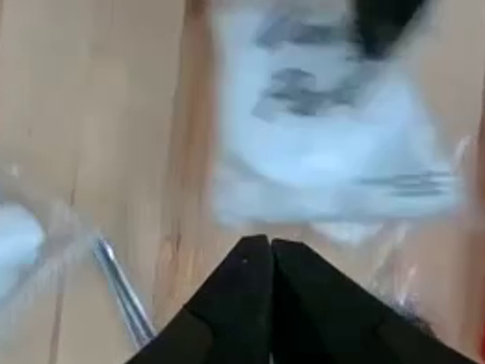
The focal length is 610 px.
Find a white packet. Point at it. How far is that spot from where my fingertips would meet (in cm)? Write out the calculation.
Where the fingertips would meet: at (274, 257), depth ≈ 10.9 cm
White packet: at (333, 158), depth ≈ 18.6 cm
Ahead = object depth - fingertip depth = 18.6 - 10.9 = 7.7 cm
Right of the fingertips ≈ 2.6 cm
Down from the fingertips ≈ -1.7 cm
Distance = √(ahead² + right² + down²) = √(7.7² + 2.6² + (-1.7)²) = 8.3 cm
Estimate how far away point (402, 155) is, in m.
0.18
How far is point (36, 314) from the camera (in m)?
0.29
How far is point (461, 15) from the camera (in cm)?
33.9
